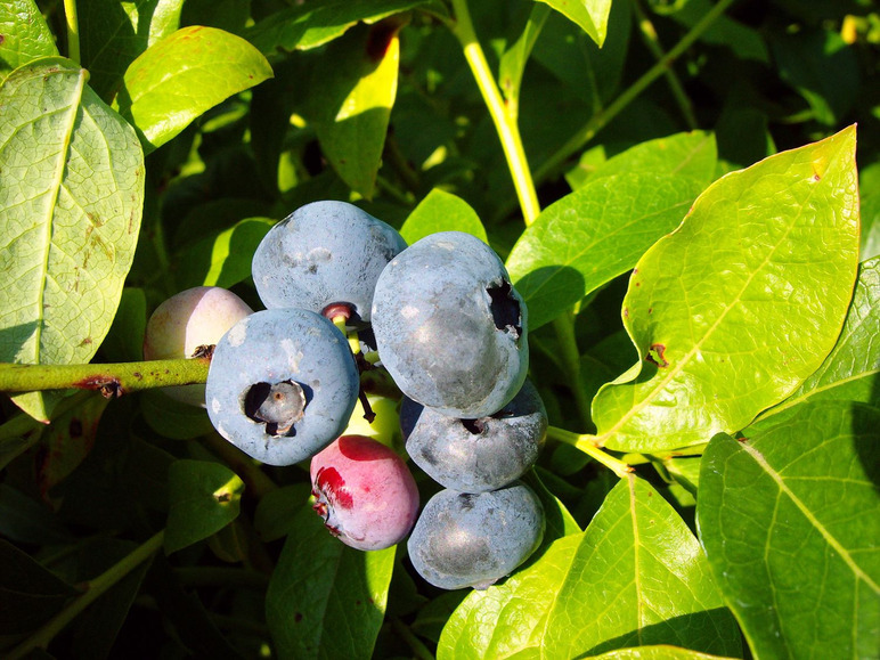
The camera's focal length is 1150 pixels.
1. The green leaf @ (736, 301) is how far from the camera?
0.112m
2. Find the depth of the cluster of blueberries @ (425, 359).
0.098m
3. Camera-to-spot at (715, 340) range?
0.113m
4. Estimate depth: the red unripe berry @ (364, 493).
0.110m
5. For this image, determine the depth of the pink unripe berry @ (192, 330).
0.113m
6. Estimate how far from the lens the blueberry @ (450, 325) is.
0.098m
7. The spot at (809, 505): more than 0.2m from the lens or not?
No
